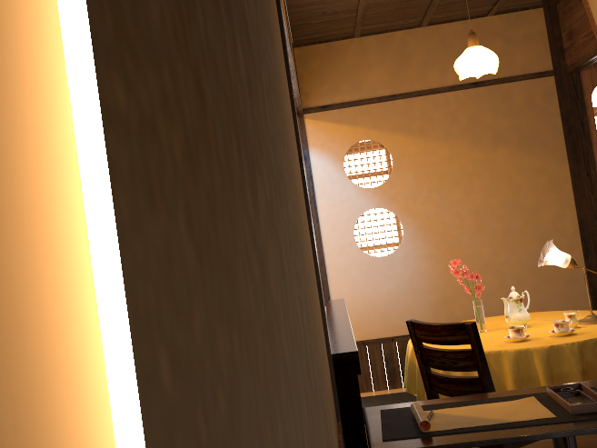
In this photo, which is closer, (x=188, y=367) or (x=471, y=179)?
(x=188, y=367)

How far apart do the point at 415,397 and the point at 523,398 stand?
374 cm

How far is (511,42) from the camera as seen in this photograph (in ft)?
22.8

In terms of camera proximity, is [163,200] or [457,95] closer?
[163,200]

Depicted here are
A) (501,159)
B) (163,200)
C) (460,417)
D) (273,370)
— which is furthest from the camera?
(501,159)

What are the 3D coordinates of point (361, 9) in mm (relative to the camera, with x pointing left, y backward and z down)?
(-471, -6044, -1614)

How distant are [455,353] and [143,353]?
365cm

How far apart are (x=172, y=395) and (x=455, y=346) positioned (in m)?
4.49

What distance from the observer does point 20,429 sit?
30 cm

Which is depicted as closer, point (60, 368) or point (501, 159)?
point (60, 368)

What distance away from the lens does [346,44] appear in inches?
275

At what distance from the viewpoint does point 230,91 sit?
2.14 feet

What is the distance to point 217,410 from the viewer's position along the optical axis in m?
0.37

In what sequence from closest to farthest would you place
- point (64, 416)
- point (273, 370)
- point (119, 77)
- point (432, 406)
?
point (119, 77) < point (64, 416) < point (273, 370) < point (432, 406)

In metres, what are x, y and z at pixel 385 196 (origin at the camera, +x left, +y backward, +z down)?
(-0.75, -6.99, -0.24)

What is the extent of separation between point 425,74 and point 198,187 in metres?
6.78

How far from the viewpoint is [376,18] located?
6.46 metres

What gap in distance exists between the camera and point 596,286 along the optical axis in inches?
273

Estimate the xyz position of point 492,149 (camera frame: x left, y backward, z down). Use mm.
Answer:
(-1642, -6957, -637)

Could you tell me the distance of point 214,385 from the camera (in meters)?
0.37

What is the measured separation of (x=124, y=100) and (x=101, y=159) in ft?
10.00

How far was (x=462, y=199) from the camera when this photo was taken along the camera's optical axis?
22.9 feet

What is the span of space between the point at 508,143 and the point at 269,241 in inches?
252
